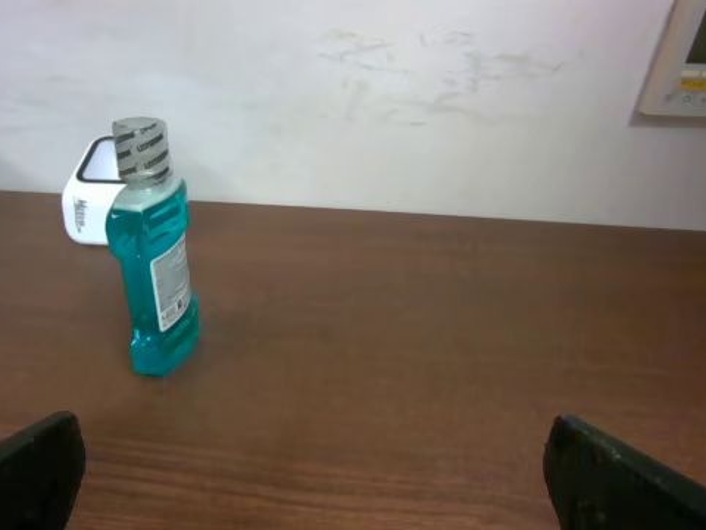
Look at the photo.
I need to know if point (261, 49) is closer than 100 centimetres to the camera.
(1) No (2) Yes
2
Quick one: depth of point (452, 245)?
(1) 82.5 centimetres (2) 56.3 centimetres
2
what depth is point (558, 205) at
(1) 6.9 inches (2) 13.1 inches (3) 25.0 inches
3
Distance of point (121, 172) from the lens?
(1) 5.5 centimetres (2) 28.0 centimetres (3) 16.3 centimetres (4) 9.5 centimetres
2
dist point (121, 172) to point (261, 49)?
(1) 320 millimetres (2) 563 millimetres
1
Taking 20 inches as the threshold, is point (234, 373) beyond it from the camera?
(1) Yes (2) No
2
